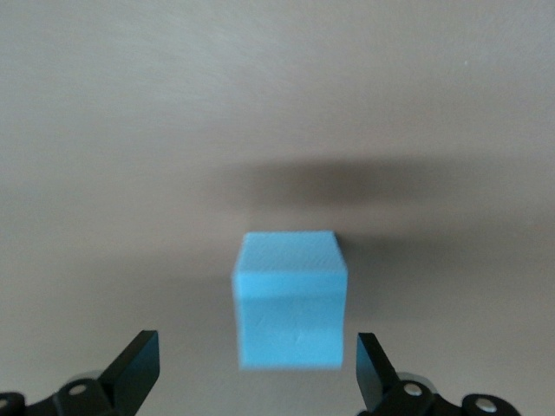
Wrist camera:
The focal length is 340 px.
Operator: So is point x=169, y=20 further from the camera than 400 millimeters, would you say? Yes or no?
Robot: no
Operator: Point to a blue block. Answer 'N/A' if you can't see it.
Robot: x=290, y=300
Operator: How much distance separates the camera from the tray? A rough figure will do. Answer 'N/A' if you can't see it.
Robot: N/A
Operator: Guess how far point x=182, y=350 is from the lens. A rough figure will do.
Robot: 255 millimeters
